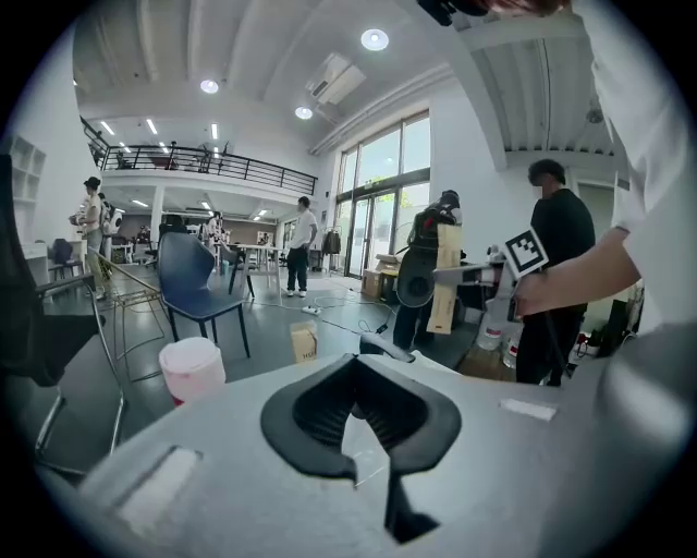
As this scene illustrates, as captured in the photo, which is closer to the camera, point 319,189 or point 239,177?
point 239,177

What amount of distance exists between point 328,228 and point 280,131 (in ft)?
13.817

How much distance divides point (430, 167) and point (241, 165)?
224.62 inches

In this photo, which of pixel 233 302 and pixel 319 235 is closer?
pixel 233 302

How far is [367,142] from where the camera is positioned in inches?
170.95

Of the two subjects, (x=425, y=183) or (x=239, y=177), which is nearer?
(x=425, y=183)

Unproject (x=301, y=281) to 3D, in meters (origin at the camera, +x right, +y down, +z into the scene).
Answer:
(-0.804, 0.147, 2.640)

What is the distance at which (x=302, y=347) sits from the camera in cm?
20.8

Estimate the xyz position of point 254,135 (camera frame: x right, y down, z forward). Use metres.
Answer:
(-3.325, -4.787, 4.218)

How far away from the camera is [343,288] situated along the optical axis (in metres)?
3.500

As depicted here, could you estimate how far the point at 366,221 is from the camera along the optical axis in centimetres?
439.9

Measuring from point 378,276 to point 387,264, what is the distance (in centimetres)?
45.3

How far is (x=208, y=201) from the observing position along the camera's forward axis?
15.922 ft

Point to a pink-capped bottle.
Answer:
[192,367]

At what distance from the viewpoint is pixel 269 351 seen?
1.103m

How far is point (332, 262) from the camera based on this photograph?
18.326 feet

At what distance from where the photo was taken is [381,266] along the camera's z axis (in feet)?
11.056

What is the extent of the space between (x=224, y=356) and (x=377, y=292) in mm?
2522
